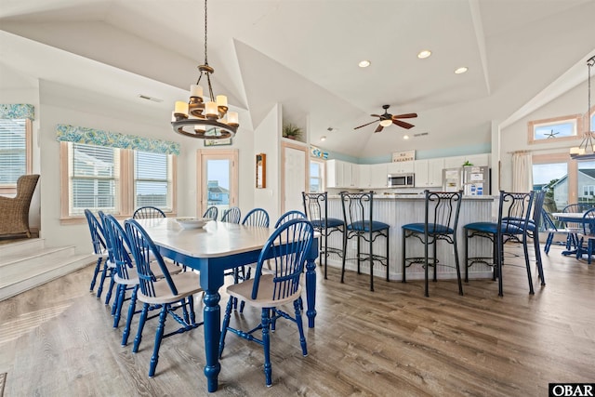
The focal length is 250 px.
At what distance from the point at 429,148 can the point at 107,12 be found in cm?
750

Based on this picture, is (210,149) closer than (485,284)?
No

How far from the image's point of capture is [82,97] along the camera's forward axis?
4.22 meters

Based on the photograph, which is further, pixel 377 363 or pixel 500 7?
pixel 500 7

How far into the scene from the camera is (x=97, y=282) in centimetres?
335

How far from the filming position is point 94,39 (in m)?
3.21

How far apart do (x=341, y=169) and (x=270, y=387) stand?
6244 millimetres

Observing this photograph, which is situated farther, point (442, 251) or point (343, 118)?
point (343, 118)

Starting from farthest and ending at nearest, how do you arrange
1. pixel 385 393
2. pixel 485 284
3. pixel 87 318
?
1. pixel 485 284
2. pixel 87 318
3. pixel 385 393

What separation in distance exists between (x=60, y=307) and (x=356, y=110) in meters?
5.98

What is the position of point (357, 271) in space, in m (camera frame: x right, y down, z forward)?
(0.86, 1.06, 3.61)

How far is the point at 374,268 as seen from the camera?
3518mm

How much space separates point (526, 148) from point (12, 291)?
9590 millimetres

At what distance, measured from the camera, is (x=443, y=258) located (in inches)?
132

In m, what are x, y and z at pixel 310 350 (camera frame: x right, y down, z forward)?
(0.10, 1.11, 1.82)

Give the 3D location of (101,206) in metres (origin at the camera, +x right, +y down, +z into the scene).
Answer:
(-3.63, 0.16, 4.64)

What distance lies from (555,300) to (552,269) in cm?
159

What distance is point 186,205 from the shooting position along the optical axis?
5715 millimetres

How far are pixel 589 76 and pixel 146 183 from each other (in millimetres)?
9404

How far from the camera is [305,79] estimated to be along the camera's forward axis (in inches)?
180

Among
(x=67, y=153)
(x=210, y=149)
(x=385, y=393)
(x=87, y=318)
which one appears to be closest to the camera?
(x=385, y=393)

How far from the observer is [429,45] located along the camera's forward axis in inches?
146

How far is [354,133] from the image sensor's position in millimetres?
6984
